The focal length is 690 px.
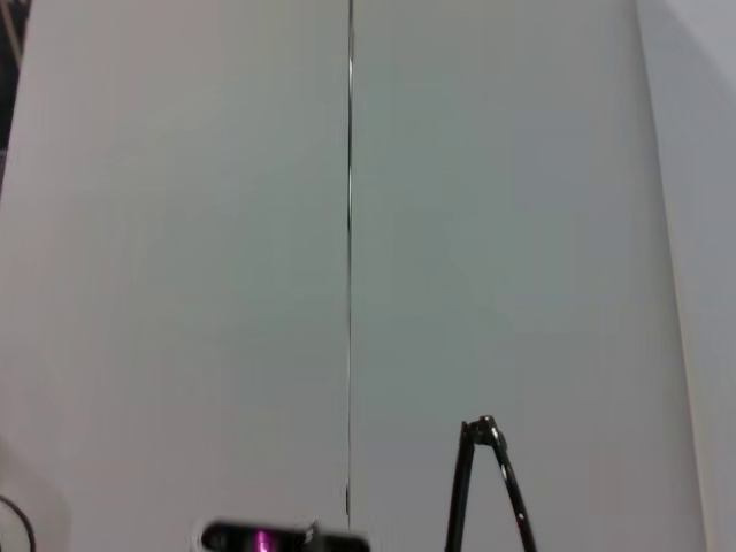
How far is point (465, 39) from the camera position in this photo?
2.504ft

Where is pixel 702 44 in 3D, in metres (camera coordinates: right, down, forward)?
(0.307, -0.220, 0.662)

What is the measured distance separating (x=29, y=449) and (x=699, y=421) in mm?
634

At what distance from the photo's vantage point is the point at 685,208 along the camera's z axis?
26.41 inches

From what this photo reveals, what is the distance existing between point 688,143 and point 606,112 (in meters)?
0.097

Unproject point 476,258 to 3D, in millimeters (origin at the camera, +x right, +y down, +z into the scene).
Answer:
(104, -20, 718)

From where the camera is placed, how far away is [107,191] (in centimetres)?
76.2

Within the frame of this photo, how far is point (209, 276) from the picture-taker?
0.731m

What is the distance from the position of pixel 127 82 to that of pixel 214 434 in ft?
1.339

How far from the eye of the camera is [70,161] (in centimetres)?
77.4

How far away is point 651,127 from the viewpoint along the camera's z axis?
2.407ft

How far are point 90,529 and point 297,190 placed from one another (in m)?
0.391

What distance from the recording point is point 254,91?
0.782 m

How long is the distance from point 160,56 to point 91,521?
50.1 cm

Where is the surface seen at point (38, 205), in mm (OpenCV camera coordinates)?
(-366, -79, 763)

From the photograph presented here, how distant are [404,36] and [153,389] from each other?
18.12 inches

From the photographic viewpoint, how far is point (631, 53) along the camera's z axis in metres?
0.753

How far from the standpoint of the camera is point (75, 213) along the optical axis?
759 millimetres
